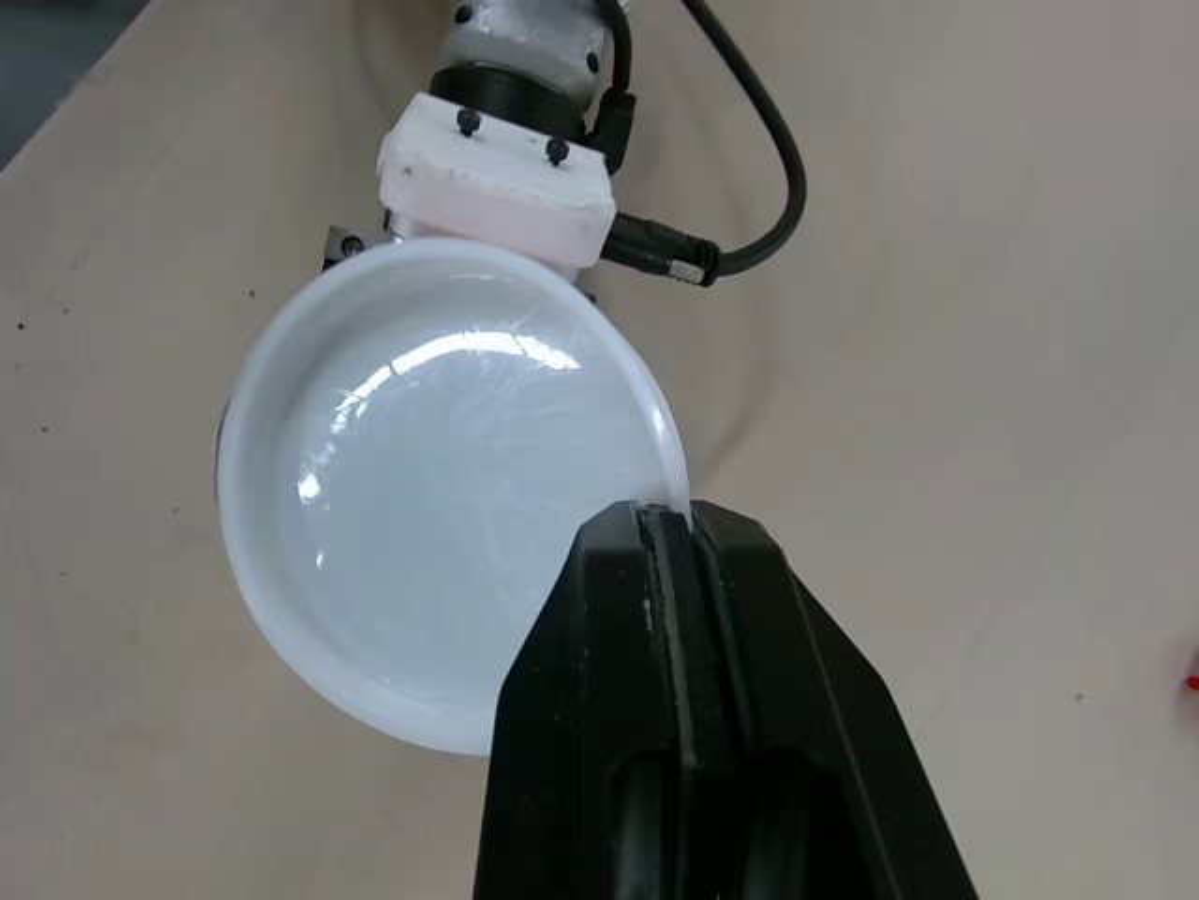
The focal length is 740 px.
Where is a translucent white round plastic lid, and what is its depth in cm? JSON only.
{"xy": [439, 411], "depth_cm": 11.6}
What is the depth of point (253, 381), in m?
0.109
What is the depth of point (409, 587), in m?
0.117
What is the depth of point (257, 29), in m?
0.238
